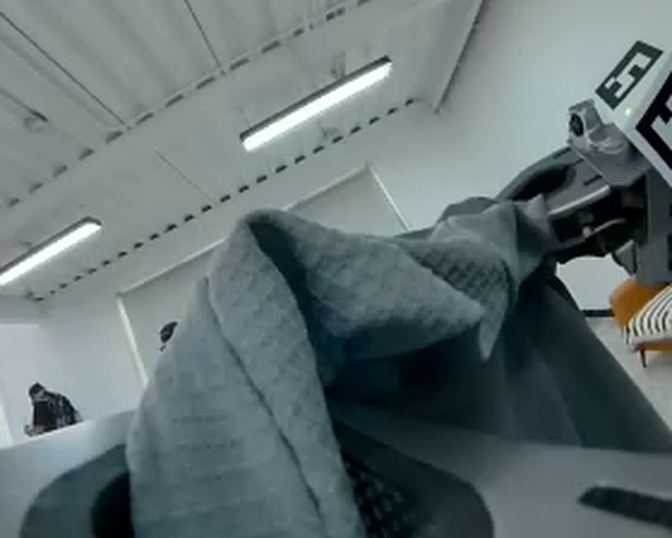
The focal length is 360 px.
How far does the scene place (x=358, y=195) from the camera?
415.2cm

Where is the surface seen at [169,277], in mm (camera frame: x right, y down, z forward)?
(-1940, 148, 4000)

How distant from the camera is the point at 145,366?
12.855 ft

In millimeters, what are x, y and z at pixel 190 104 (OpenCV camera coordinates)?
(-982, -1148, 2212)

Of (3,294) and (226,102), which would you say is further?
(3,294)

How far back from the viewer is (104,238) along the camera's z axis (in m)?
3.490

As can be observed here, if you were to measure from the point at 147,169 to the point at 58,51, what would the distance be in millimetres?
1449

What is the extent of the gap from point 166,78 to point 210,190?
1859 mm

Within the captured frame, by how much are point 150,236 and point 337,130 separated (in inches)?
101.88

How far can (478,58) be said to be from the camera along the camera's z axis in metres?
3.405

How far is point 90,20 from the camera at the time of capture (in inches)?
49.66

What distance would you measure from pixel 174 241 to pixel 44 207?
176.5 cm

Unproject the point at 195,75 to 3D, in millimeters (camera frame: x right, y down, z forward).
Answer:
(-914, -1317, 2106)

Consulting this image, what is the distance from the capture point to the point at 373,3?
2.311 meters

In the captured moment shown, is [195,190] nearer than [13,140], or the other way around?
[13,140]

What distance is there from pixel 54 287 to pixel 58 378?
123.3cm

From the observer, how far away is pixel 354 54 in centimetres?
271.4

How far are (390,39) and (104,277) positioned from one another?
163.32 inches

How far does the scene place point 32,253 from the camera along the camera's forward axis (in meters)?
2.640

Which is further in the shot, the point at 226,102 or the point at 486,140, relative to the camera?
the point at 486,140

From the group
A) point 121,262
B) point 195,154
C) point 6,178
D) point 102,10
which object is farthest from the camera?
point 121,262

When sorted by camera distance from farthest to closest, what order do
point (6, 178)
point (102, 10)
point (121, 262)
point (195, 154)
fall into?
point (121, 262) > point (195, 154) > point (6, 178) > point (102, 10)

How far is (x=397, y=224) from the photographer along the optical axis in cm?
410.7
